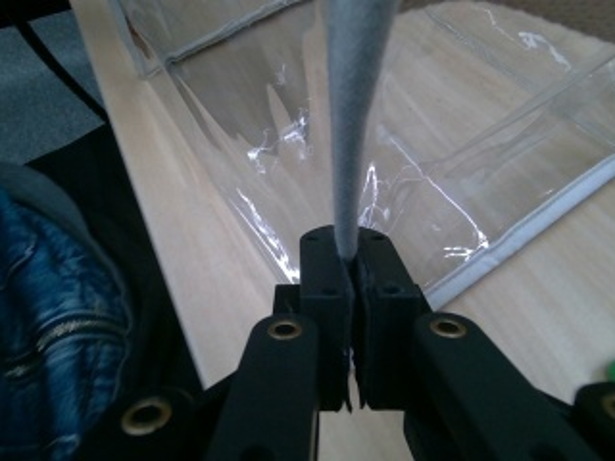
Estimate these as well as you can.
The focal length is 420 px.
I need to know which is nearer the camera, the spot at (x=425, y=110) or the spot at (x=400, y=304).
spot at (x=400, y=304)

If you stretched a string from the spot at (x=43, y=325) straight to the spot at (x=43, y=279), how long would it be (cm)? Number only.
3.1

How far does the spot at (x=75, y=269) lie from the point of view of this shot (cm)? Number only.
23.9

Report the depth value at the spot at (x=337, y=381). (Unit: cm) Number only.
7.8

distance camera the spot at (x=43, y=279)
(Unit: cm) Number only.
22.9

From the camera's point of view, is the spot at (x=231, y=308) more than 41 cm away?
no

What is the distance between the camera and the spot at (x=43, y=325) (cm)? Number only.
21.0

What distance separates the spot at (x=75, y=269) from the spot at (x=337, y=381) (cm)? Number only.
21.3

